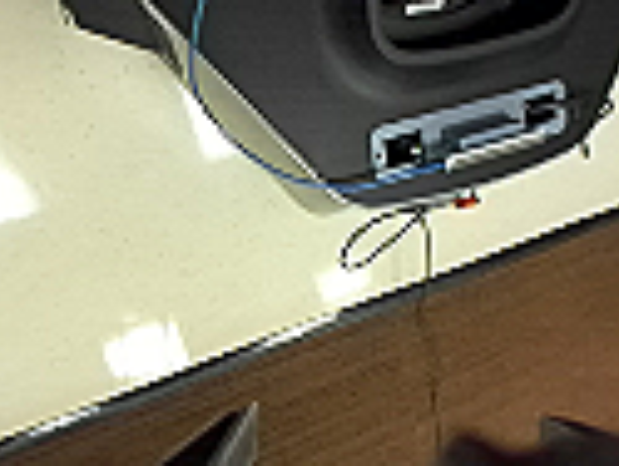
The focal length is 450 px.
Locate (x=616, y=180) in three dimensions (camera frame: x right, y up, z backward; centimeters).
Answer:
(70.8, 12.0, -102.5)

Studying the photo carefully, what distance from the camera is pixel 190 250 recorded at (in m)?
0.77

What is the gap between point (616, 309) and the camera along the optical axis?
3.953 ft

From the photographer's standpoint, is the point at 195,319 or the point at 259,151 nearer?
the point at 259,151

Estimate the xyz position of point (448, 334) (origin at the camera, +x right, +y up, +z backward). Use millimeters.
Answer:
(323, -237, -1042)

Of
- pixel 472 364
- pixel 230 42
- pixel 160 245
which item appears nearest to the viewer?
pixel 230 42

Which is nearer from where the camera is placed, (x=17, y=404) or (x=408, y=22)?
(x=408, y=22)

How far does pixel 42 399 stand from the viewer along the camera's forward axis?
0.78m

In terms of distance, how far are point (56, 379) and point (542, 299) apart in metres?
1.06

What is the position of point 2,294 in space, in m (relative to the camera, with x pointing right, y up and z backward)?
(-0.479, -0.097, -0.708)

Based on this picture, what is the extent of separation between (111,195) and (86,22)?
1.096 ft

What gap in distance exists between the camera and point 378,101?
404 mm

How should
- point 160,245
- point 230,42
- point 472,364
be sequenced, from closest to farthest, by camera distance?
point 230,42 < point 160,245 < point 472,364

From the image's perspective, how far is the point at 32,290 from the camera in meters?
0.72

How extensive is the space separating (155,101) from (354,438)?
0.85 m

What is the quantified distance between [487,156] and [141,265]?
22.54 inches

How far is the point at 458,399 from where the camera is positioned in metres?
1.13

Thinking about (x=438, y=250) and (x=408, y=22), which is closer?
(x=408, y=22)

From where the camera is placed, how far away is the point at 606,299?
1181mm

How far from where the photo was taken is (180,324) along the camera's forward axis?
0.81 meters

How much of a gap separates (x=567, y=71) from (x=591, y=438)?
46.4cm

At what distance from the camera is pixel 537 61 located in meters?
0.44

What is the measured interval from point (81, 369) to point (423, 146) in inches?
27.39
